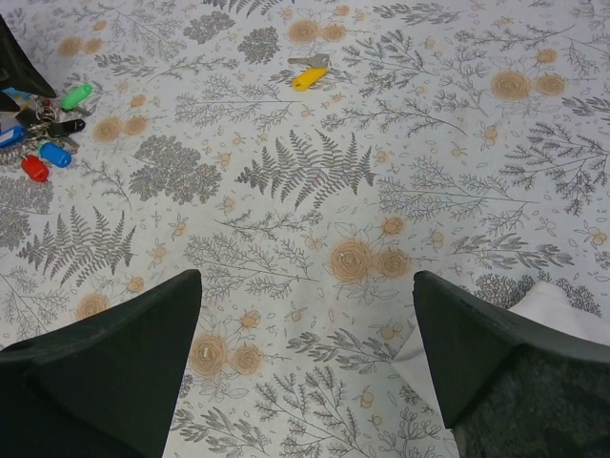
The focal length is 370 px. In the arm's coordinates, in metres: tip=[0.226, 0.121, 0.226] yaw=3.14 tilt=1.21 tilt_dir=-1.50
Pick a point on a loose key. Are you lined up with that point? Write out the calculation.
Loose key: at (308, 76)
Spot straight below the gripper: (351, 327)
Gap right in the image: about -0.040 m
Gap up in the image: about 0.296 m
Image right, in the arm's axes = (cos(yaw), sin(yaw)) = (cos(3.14), sin(3.14)) = (-1.000, 0.002)
Image up, in the arm's axes = (-sin(yaw), cos(yaw)) = (-0.002, -1.000)
Move = gap right * image right + gap up * image up = -0.040 * (-1.000, 0.002) + 0.296 * (-0.002, -1.000) = (0.039, -0.296) m
New position = tip + move = (0.226, 0.121) + (0.039, -0.296) = (0.265, -0.175) m
Distance to move = sqrt(0.039^2 + (-0.296)^2) = 0.299 m
Lined up (within 0.02 m)? 0.299 >= 0.02, so no
